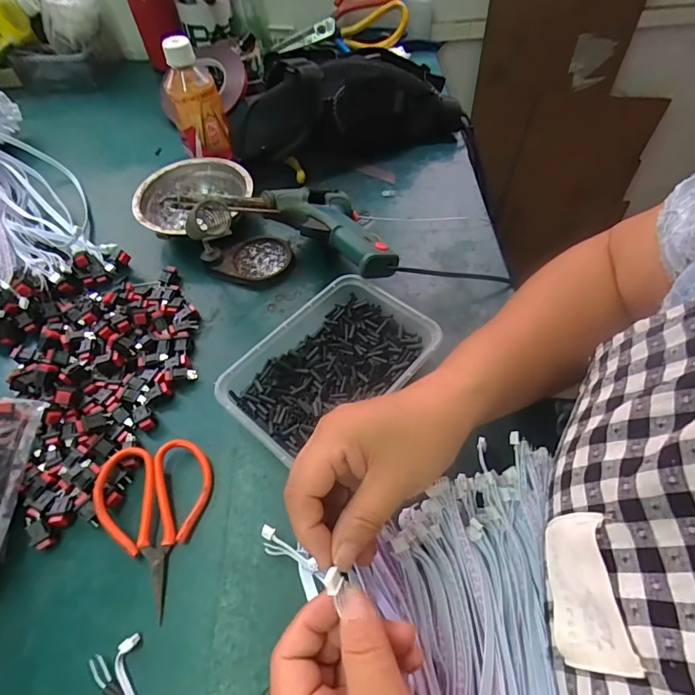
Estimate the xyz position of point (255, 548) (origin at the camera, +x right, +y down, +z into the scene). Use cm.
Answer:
(-6.4, 14.0, 30.1)

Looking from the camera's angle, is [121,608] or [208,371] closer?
[121,608]

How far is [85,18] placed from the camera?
62.5cm

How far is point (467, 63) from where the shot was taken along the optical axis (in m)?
0.723

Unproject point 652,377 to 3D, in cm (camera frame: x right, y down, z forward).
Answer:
(13.8, 1.4, 19.5)

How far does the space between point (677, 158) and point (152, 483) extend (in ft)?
3.321

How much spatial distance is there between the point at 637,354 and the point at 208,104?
0.502 meters

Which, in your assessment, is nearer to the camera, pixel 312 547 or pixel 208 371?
pixel 312 547

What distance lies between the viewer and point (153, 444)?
352mm

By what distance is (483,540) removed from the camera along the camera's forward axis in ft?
0.891

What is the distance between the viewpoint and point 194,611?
0.283m

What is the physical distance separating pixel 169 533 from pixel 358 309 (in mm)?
231

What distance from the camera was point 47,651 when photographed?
27.0cm

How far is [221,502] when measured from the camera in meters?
0.321

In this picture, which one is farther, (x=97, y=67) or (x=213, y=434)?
(x=97, y=67)

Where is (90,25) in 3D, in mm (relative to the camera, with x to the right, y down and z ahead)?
(-378, -473, 633)

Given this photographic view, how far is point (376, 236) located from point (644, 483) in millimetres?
365

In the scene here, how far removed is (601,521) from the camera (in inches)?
7.21

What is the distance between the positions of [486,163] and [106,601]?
2.933ft

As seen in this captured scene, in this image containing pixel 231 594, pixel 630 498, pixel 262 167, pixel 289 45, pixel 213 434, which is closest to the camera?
pixel 630 498

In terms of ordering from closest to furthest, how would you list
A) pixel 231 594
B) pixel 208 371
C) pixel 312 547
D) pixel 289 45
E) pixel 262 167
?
pixel 312 547 < pixel 231 594 < pixel 208 371 < pixel 262 167 < pixel 289 45

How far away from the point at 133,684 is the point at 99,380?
0.225 metres

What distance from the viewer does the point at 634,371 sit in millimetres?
206
